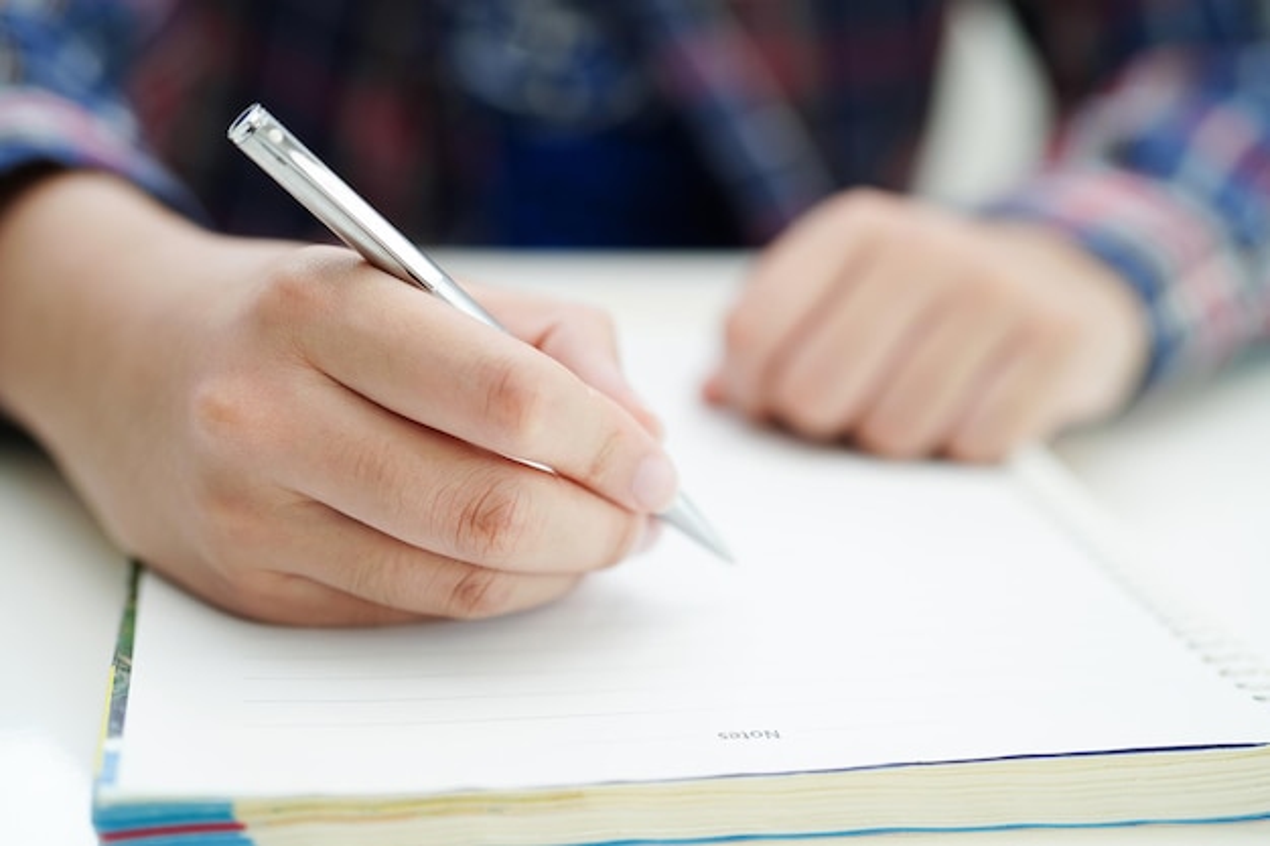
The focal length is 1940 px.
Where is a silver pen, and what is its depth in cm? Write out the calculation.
Position in the image: (388, 250)
Edges: (238, 116), (729, 554)
Span in pixels = √((729 − 238)² + (554 − 116)²) = 658 px
Physical span ≈ 12.6 cm
Distance = focal length × physical span / span in pixels = 1940 × 12.6 / 658 = 37.1 cm
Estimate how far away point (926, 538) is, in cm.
46.9
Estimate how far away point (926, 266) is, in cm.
55.8
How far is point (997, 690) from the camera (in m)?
0.392
